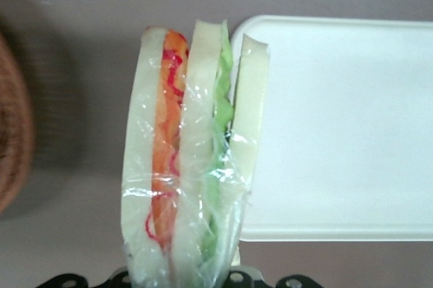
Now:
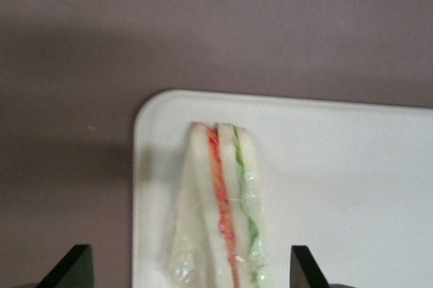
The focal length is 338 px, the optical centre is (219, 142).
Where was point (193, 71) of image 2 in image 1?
[274, 1]
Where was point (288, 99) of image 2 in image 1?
[350, 21]
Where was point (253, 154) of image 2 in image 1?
[321, 70]
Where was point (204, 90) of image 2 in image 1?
[282, 17]
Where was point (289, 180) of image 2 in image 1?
[350, 92]
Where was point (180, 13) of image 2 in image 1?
out of view
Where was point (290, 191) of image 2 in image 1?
[351, 102]
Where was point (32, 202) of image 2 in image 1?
hidden
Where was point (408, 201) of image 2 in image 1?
out of view
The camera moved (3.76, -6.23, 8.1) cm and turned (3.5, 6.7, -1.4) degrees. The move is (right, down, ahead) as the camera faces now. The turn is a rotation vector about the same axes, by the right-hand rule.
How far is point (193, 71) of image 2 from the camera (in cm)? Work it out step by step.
Match in image 1: (274, 1)
Lens distortion: small
Without the rotation = (274, 1) rotated by (-3.5, -6.7, 1.4) degrees = (236, 27)
Disparity in y = 27 − 71 = -44 px
Pixels from centre = 27 − 142 = -115 px
Depth = (focal length × move down − pixels from centre × move ahead) ÷ disparity = (338 × (-6.23) − (-115) × 8.1) ÷ (-44) = (-2105.74 − (-931.5)) ÷ (-44) = -1174.24 ÷ (-44) = 26.7 cm
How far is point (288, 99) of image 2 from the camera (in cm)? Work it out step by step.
Match in image 1: (350, 21)
Lens distortion: small
Without the rotation = (350, 21) rotated by (-3.5, -6.7, 1.4) degrees = (307, 50)
Disparity in y = 50 − 99 = -49 px
Pixels from centre = 50 − 142 = -92 px
Depth = (focal length × move down − pixels from centre × move ahead) ÷ disparity = (338 × (-6.23) − (-92) × 8.1) ÷ (-49) = (-2105.74 − (-745.2)) ÷ (-49) = -1360.54 ÷ (-49) = 27.8 cm
